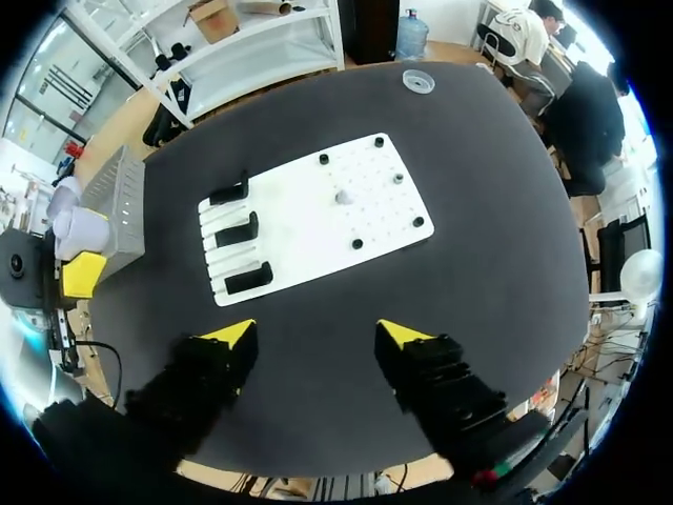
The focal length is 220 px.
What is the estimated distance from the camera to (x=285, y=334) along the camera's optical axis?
0.258m

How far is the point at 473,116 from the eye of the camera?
0.279 meters

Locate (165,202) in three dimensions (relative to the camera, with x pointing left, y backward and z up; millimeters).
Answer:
(282, -320, 77)

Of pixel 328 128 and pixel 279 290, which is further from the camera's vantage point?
pixel 328 128

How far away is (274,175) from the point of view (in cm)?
29.0

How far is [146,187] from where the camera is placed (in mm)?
338

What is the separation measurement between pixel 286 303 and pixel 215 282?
0.343 feet

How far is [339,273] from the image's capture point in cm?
26.2

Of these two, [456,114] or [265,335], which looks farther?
[456,114]

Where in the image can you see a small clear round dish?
(417, 79)

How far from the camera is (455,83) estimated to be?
295 mm

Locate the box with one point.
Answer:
(119, 205)

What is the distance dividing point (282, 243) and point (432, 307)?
0.202 m

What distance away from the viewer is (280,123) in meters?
0.315

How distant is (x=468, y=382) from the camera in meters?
0.056

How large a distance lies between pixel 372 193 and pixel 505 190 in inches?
8.73

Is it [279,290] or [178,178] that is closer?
[279,290]

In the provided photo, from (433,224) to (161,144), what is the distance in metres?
1.790

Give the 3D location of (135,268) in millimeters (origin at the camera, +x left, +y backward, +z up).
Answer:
(354, -306, -44)
